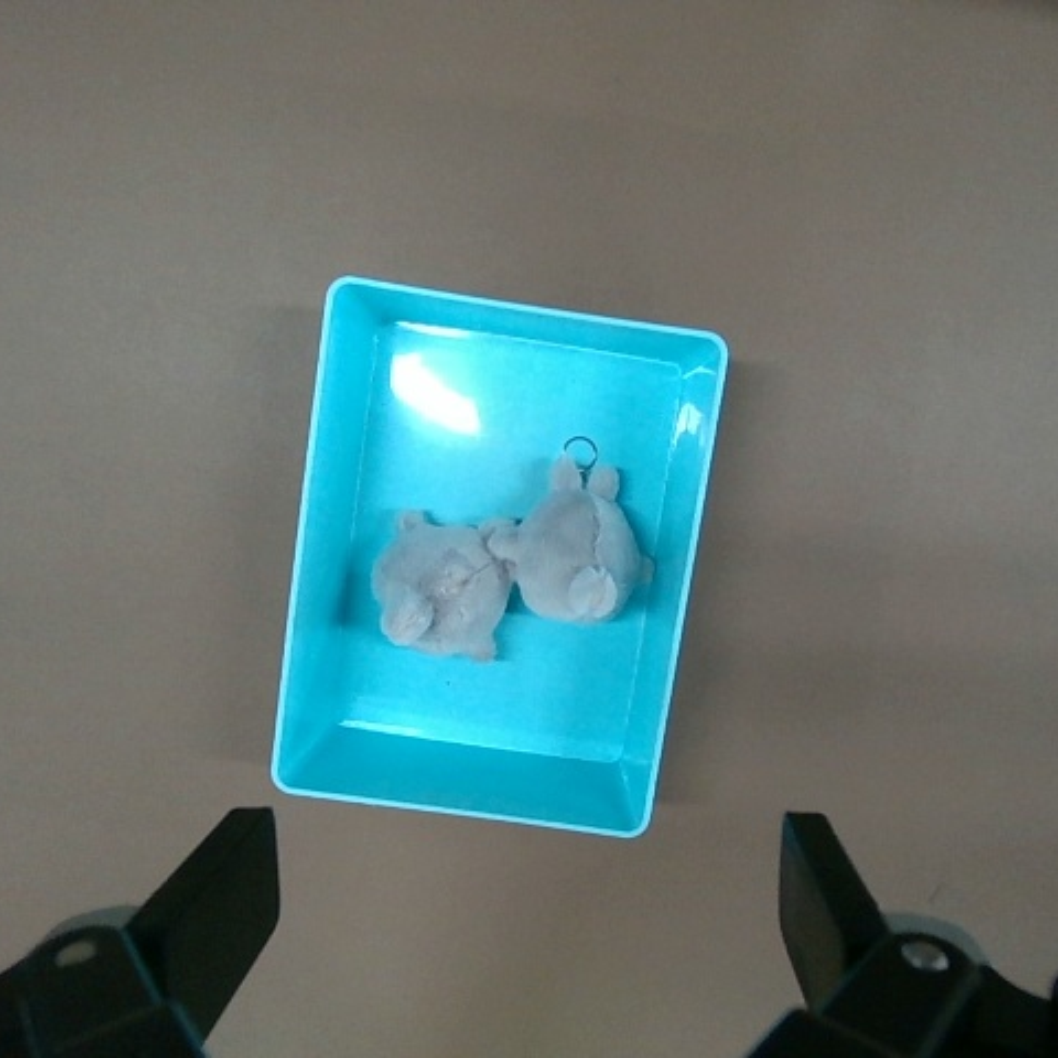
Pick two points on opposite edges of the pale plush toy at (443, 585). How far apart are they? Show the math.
Physical size ≈ 9.1 cm
Edges: (372, 577), (508, 593)
Size in pixels = √((508 − 372)² + (593 − 577)²) = 137 px
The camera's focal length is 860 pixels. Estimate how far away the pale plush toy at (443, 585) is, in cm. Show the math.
Depth = focal length × physical size ÷ size in pixels = 860 × 9.1 ÷ 137 = 57.1 cm
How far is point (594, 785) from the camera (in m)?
0.605
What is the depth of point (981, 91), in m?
0.602
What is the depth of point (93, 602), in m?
0.618
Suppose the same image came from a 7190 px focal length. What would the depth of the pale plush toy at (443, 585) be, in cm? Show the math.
Depth = focal length × physical size ÷ size in pixels = 7190 × 9.1 ÷ 137 = 477.6 cm
